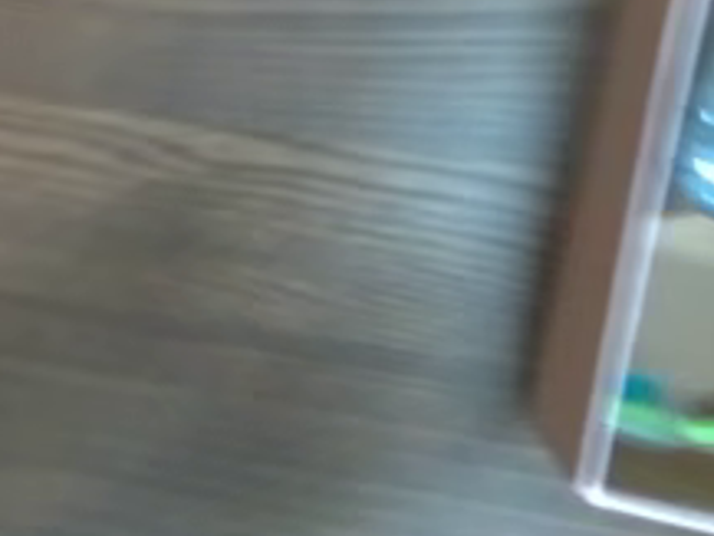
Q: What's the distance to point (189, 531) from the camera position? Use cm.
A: 40.2 cm
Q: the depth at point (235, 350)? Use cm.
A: 39.8 cm
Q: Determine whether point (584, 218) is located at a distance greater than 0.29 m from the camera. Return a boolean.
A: true
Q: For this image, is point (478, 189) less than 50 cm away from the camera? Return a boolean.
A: true
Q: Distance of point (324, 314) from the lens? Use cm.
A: 39.7 cm
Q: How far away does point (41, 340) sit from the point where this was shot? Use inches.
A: 15.7 in
